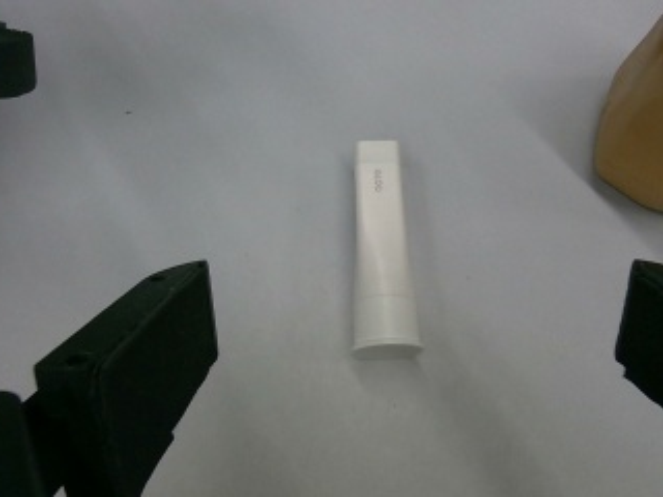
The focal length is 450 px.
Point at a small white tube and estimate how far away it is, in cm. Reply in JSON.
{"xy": [386, 315], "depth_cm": 15.9}
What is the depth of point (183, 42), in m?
0.237
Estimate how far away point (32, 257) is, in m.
0.189
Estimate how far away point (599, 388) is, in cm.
17.3
